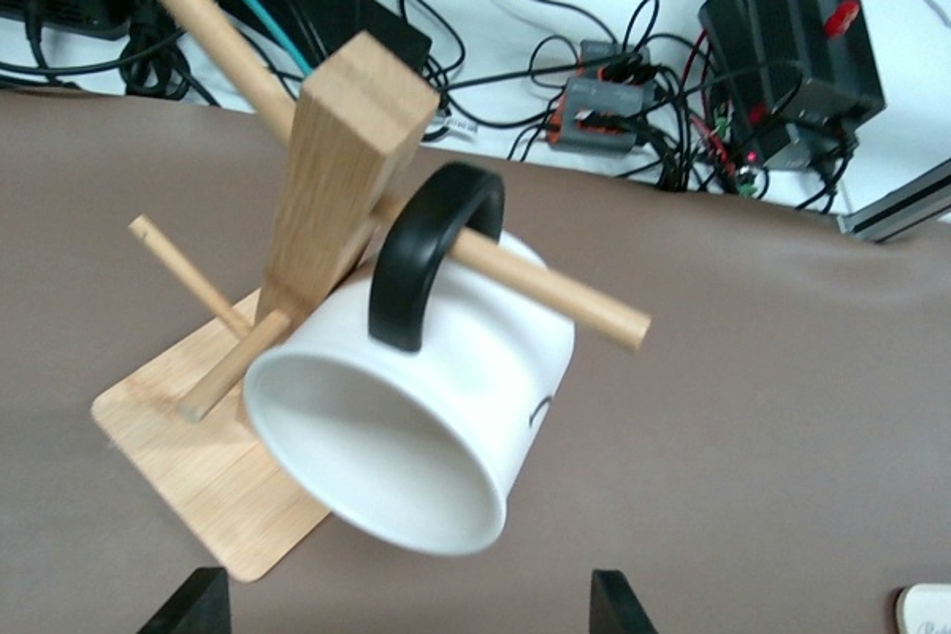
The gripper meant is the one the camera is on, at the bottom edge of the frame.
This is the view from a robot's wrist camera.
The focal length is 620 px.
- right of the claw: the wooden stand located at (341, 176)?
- no
